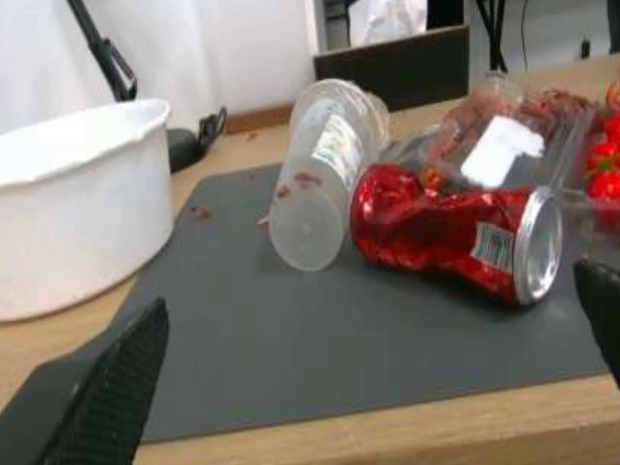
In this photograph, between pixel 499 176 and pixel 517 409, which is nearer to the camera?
pixel 517 409

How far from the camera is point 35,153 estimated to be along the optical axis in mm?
542

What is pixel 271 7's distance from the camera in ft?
2.510

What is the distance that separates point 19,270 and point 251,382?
217mm

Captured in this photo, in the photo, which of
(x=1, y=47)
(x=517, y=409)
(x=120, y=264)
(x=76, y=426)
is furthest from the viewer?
(x=1, y=47)

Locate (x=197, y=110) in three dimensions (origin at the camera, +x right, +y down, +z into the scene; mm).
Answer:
(-193, -155, 856)

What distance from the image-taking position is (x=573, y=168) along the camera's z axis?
37.7cm

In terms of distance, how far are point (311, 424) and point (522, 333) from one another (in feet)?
0.410

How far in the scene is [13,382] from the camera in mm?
336

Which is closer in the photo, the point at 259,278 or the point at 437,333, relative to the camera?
the point at 437,333

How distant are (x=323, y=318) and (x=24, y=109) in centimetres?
76.5

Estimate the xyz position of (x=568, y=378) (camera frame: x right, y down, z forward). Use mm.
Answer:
(128, 55, 237)

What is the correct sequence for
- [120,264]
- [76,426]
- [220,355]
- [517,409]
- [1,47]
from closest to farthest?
[76,426], [517,409], [220,355], [120,264], [1,47]

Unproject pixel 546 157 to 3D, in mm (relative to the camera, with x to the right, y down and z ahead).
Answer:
(204, -48, 418)

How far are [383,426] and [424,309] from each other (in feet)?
0.290

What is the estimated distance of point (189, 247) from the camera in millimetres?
462

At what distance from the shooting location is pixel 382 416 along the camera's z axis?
24.3 cm

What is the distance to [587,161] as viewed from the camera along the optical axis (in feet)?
1.308

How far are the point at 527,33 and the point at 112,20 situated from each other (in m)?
2.512

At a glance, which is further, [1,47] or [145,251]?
[1,47]

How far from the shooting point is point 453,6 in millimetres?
2103

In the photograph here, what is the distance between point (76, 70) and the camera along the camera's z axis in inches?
33.31

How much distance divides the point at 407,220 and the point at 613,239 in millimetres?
142
